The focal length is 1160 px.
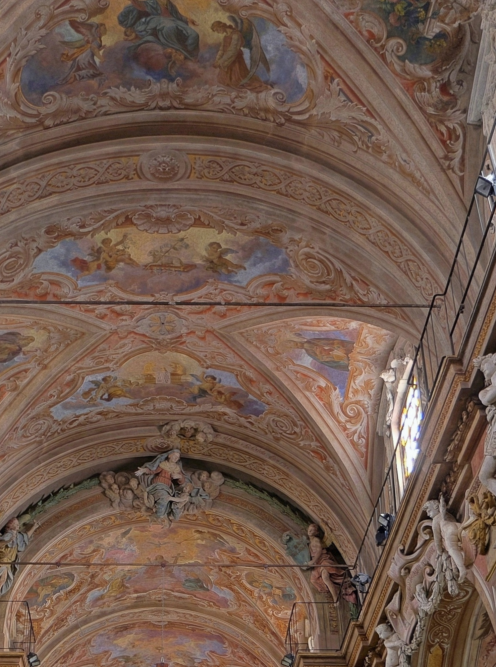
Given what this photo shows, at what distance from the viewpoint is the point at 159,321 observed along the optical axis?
58.5 feet

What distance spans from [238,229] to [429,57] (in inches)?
150

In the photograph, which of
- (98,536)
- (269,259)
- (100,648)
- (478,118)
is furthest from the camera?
(100,648)

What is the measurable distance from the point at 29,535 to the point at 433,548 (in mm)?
8968

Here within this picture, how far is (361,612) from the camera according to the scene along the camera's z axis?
1774 cm

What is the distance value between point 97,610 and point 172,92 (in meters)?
14.2

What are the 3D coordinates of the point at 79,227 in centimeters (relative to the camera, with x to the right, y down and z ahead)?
(-225, -139, 1573)

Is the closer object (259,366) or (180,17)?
(180,17)

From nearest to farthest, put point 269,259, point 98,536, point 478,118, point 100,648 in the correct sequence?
1. point 478,118
2. point 269,259
3. point 98,536
4. point 100,648

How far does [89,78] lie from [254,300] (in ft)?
14.6

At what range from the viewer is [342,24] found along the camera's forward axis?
42.9ft

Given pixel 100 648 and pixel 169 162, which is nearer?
pixel 169 162

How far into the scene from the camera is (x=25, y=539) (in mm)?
19921

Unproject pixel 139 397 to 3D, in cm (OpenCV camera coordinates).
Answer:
(-184, 108, 1952)

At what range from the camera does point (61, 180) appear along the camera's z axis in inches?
584

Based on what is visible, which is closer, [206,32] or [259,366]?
[206,32]

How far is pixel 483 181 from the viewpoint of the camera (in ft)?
39.7

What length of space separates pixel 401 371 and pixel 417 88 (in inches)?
185

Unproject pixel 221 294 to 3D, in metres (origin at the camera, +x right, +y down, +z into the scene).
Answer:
(-0.39, -0.54, 17.13)

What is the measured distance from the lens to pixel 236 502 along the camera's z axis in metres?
21.0

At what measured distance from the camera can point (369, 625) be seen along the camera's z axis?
17.3 meters

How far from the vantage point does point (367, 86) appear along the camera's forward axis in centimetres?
1338

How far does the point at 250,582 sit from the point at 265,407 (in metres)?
6.01
